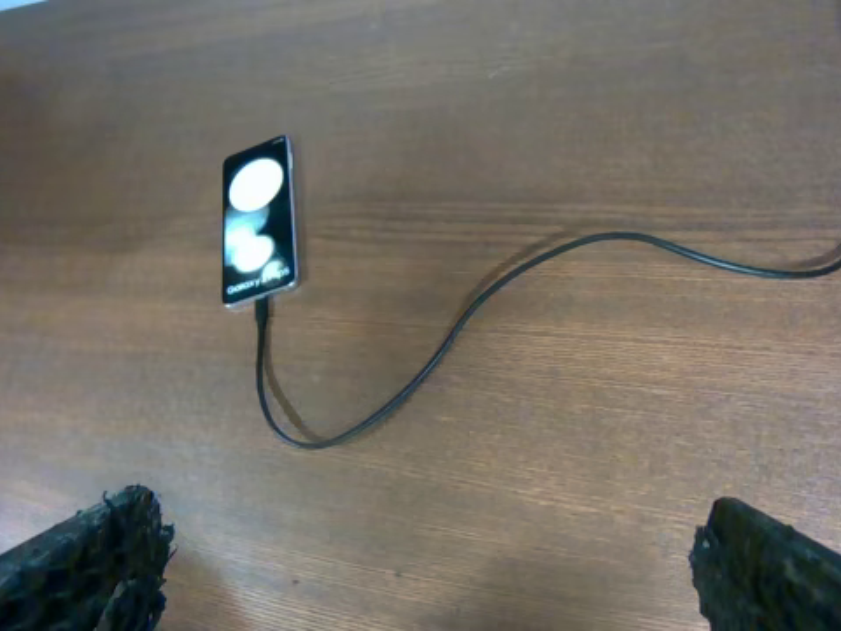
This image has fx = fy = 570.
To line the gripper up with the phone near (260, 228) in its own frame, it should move 15.7 centimeters left and 6.7 centimeters down.
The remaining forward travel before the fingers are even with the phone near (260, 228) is 41.0 centimeters.
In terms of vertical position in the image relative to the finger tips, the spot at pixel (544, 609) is further down.
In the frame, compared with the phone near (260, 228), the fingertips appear lower.
